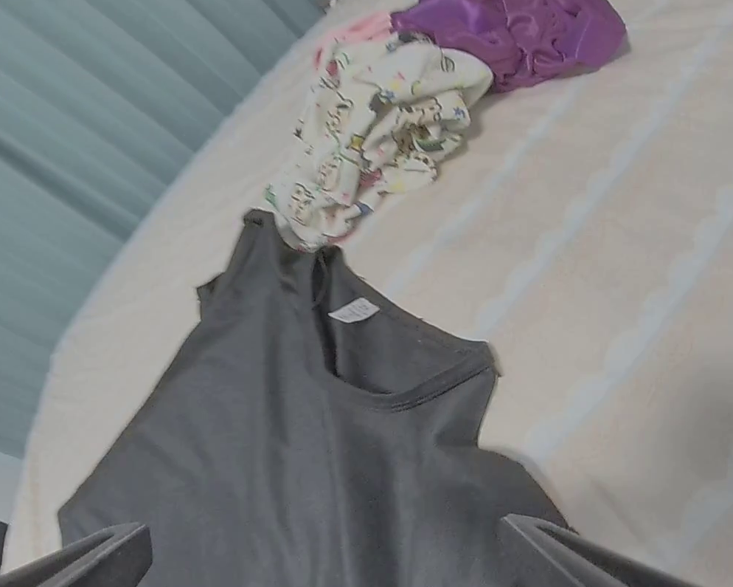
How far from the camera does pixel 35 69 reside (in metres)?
0.99

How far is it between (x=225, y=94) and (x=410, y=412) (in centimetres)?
156.6

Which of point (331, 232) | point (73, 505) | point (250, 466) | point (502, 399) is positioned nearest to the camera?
point (502, 399)

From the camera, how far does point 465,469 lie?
6.65 inches

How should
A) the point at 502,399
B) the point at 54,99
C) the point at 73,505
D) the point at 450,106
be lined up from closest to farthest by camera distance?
the point at 502,399, the point at 450,106, the point at 73,505, the point at 54,99

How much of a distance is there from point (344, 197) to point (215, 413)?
23.6 cm

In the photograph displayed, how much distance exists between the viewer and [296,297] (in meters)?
0.32

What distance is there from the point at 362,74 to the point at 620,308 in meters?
0.28

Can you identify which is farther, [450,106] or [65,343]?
[65,343]

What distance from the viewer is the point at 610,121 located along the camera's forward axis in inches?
9.90

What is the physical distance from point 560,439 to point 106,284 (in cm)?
130.4

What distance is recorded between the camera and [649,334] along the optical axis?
0.17m

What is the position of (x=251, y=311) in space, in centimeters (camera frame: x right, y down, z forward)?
(-11.7, 1.8, 38.0)

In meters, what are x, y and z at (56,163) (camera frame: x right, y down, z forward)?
(-1.202, -0.555, 1.192)

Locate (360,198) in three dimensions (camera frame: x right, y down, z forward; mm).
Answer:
(-4, -88, 358)

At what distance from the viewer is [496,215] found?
0.27 m

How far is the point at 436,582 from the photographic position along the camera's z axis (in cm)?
15.2

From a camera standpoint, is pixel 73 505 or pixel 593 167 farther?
pixel 73 505

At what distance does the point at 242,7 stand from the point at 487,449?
5.461 feet

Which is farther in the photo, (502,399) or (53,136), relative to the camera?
(53,136)

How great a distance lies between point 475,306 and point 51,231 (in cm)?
177.3

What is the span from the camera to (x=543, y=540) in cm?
7.2

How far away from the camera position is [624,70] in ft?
0.87
